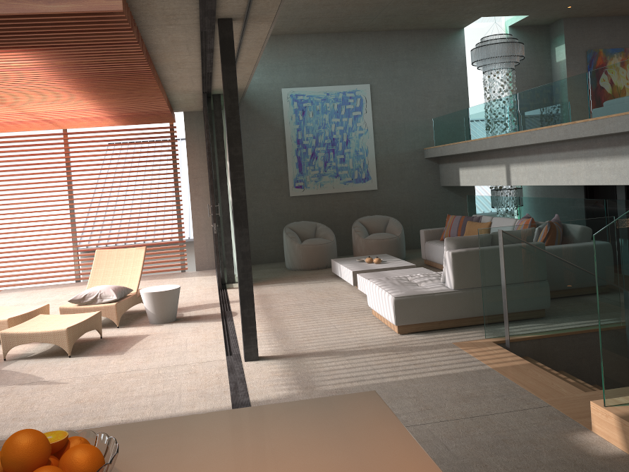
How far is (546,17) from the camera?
1187 centimetres

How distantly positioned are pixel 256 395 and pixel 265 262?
289 inches

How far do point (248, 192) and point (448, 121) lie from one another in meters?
3.95

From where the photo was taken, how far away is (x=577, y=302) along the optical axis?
5.75 m

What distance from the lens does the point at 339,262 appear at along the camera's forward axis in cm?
938

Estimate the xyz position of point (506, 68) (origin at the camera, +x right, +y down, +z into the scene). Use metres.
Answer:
(3.66, -3.18, 11.72)

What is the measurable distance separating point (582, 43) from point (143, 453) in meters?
12.8

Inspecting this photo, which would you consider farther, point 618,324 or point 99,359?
point 99,359

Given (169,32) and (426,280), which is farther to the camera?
(426,280)

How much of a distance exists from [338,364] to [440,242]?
16.1ft

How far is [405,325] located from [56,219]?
771 centimetres

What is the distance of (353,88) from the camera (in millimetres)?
11875

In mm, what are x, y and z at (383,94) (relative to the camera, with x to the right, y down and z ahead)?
(1356, -2751, 12021)

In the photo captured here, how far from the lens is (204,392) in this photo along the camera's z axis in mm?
4792

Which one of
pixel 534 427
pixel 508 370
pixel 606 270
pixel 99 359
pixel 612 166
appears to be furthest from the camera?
pixel 612 166

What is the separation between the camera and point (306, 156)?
11823 millimetres

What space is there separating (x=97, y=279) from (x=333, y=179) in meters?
5.27

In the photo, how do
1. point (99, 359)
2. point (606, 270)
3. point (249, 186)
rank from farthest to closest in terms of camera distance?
point (249, 186)
point (99, 359)
point (606, 270)

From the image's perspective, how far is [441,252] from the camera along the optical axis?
9347 millimetres

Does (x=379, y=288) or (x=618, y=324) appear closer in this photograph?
(x=618, y=324)

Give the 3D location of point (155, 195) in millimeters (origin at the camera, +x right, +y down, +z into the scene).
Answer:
(-4190, -1061, 16344)

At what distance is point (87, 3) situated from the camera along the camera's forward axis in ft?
13.3

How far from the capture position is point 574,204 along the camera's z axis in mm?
8820
